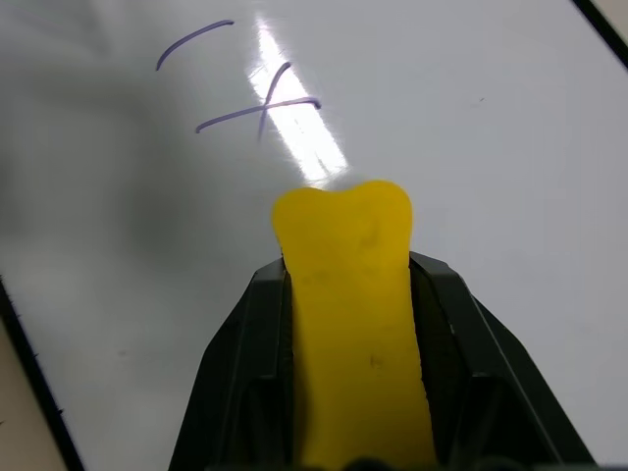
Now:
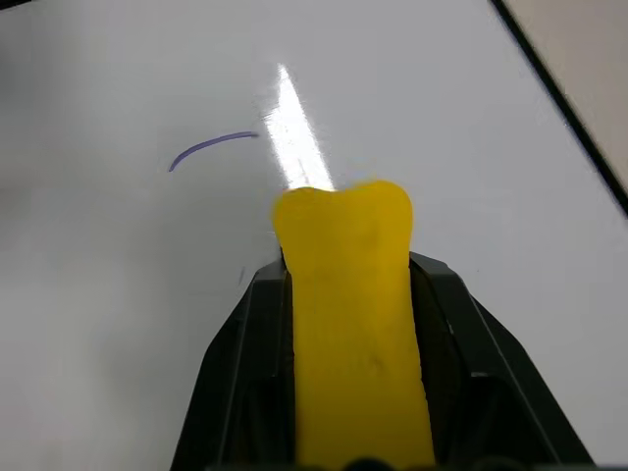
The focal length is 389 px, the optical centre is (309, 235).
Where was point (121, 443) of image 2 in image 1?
[164, 309]
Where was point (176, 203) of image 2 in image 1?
[176, 94]
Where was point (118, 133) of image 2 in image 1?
[110, 38]
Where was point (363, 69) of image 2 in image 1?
out of view
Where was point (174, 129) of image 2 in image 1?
[162, 25]
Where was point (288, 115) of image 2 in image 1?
out of view
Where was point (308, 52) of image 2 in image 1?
out of view
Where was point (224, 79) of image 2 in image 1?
out of view
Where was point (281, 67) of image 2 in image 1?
out of view
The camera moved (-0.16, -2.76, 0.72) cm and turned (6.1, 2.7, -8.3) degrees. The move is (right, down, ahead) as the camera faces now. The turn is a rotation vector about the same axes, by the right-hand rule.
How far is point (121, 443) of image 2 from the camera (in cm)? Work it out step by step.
Match in image 1: (164, 309)
Lens distortion: small
With the camera's turn undone = (164, 309) rotated by (-6.1, -2.7, 8.3) degrees = (126, 330)
Shift in y = 330 - 443 = -113 px
Pixels from centre = 330 - 235 = 95 px
Depth = (focal length * move down - pixels from centre * move ahead) / shift = (389 * (-2.76) - 95 * 0.72) / (-113) = (-1073.64 - 68.4) / (-113) = -1142.04 / (-113) = 10.1 cm
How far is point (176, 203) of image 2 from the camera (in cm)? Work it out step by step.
Match in image 1: (176, 94)
Lens distortion: small
With the camera's turn undone = (176, 94) rotated by (-6.1, -2.7, 8.3) degrees = (179, 119)
Shift in y = 119 - 203 = -84 px
Pixels from centre = 119 - 235 = -116 px
Depth = (focal length * move down - pixels from centre * move ahead) / shift = (389 * (-2.76) - (-116) * 0.72) / (-84) = (-1073.64 - (-83.52)) / (-84) = -990.12 / (-84) = 11.8 cm
